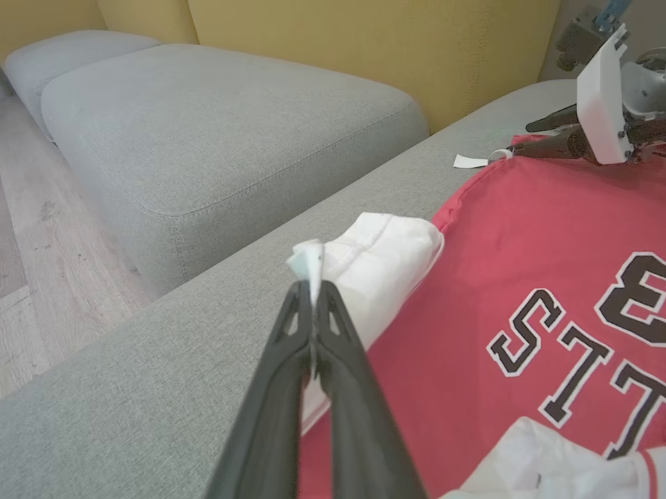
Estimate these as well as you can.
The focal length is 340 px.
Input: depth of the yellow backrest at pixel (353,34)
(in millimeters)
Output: I'd estimate 765 millimeters.
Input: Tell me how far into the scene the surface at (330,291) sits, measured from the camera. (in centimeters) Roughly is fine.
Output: Roughly 10 centimeters.
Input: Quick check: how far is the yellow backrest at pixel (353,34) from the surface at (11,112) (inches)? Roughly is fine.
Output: Straight line: 95 inches.
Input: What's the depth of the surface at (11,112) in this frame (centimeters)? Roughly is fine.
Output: Maybe 196 centimeters.
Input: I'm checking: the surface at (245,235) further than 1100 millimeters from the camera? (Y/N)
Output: N.
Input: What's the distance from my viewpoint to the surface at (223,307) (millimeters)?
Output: Looks like 256 millimeters.
